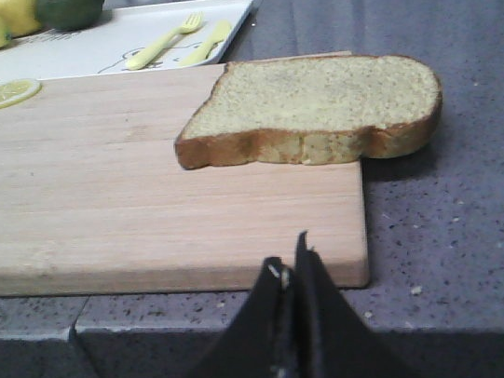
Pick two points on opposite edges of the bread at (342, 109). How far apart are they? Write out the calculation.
Physical size ≈ 14.0 cm
Edges: (193, 115), (441, 106)
Size in the image = √((441 − 193)² + (115 − 106)²) = 248 px
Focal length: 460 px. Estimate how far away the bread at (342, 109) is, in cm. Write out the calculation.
Depth = focal length × physical size / size in the image = 460 × 14.0 / 248 = 26.0 cm
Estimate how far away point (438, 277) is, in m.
0.187
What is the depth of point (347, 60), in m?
0.314
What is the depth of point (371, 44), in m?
0.437
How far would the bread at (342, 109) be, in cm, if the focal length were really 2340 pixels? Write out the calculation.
Depth = focal length × physical size / size in the image = 2340 × 14.0 / 248 = 132.1 cm
